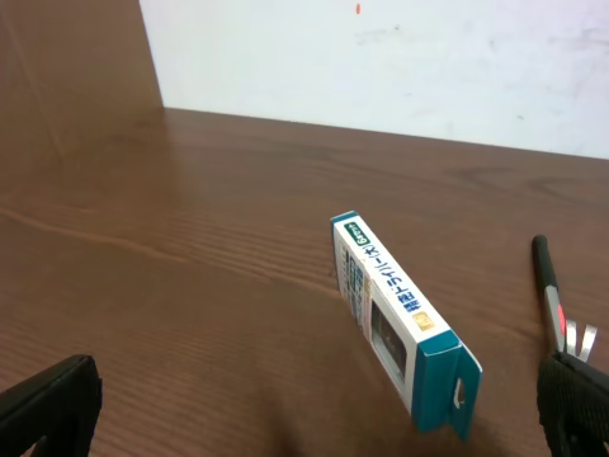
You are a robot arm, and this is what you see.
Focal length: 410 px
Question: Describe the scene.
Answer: A narrow white and teal box with Japanese writing stands on a dark brown wooden surface. To its right lies a thin black and grey item with a bit of red, next to some silvery prongs. Black gripper fingers show at the lower left and right edges, and a white wall is behind.

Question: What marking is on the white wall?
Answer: A small red mark

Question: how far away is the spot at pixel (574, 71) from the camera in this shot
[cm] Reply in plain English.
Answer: 47.9cm.

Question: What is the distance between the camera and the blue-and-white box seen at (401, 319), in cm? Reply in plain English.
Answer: Maybe 21.9cm.

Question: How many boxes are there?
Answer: One

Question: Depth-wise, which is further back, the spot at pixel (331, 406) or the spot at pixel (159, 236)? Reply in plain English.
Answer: The spot at pixel (159, 236), by depth.

